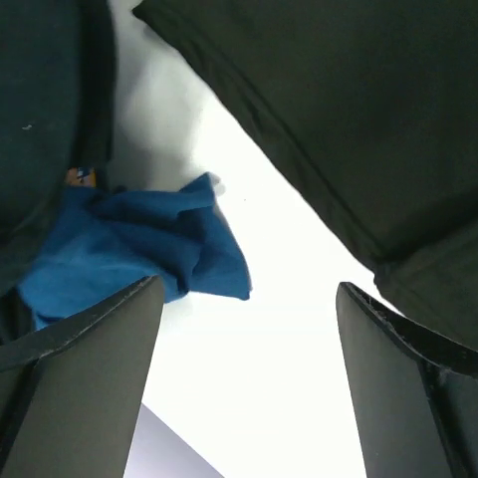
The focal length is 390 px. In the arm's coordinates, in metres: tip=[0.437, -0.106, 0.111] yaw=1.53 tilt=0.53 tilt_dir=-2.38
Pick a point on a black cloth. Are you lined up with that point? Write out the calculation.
Black cloth: pixel (420, 119)
Where the gripper would land: (316, 199)
Offset right in the picture ≈ 0.046 m
Offset up in the picture ≈ 0.048 m
Picture right, in the arm's axes = (cos(yaw), sin(yaw)) = (cos(1.53), sin(1.53)) = (0.041, 0.999)
Picture up, in the arm's axes = (-sin(yaw), cos(yaw)) = (-0.999, 0.041)
Move = offset right * picture right + offset up * picture up = 0.046 * (0.041, 0.999) + 0.048 * (-0.999, 0.041) = (-0.046, 0.048) m
New position = tip + move = (0.437, -0.106) + (-0.046, 0.048) = (0.391, -0.058) m
Distance to move = sqrt((-0.046)^2 + 0.048^2) = 0.066 m
Lined up (within 0.02 m)? 0.066 >= 0.02, so no
